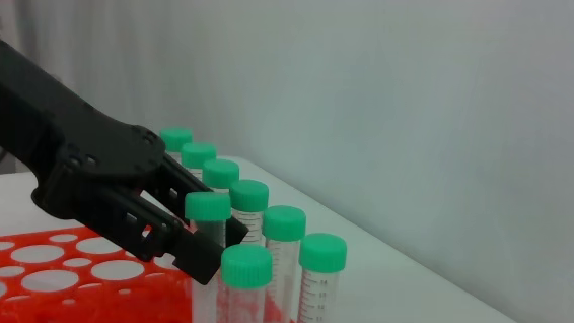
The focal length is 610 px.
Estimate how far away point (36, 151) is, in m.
0.245
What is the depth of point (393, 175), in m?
0.543
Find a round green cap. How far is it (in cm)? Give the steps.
Pixel: (321, 254)
Edges: (300, 250), (346, 255)
Size in pixels = sqrt((346 - 300)**2 + (255 - 250)**2) = 46 px
Real size ~ 1.9 cm
Depth = focal length * real size / size in pixels = 610 * 1.9 / 46 = 25.2 cm
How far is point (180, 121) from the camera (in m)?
0.872
